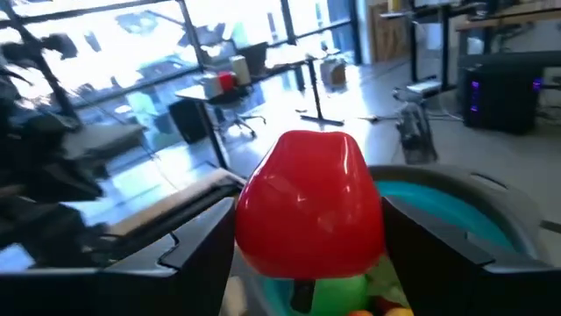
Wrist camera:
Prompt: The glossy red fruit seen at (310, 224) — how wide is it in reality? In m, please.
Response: I'd say 0.050 metres.

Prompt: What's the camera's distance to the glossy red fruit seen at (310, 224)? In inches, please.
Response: About 3.7 inches.

